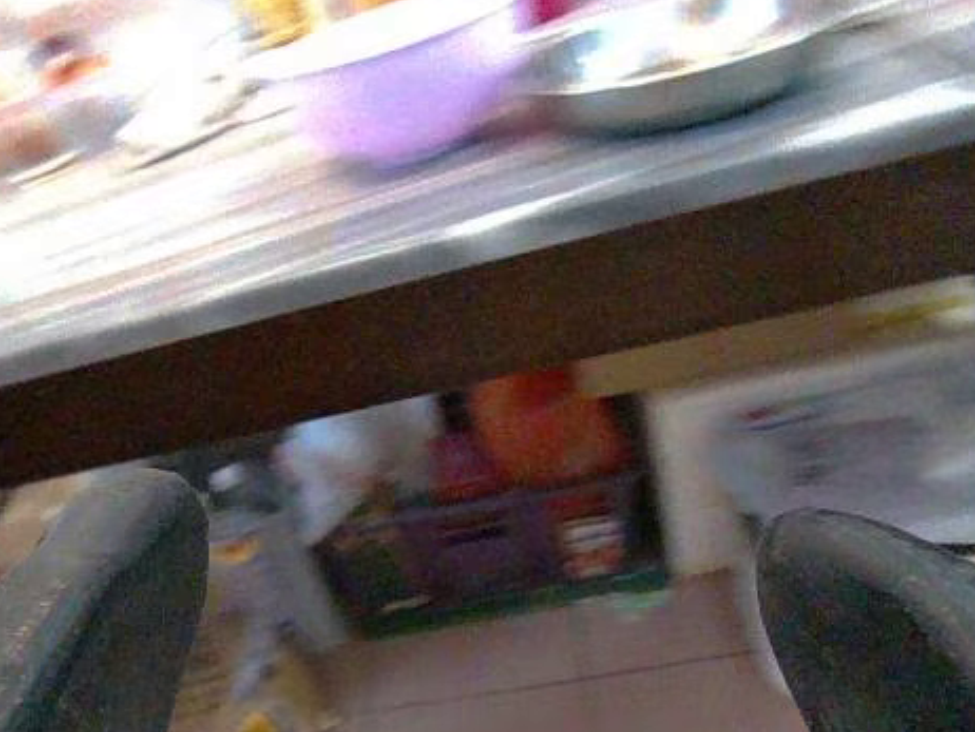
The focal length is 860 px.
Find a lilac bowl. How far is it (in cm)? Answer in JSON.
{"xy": [397, 81], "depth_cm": 39.8}
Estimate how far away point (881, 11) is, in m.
0.45
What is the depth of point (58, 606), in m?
0.07
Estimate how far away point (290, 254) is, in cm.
40.9
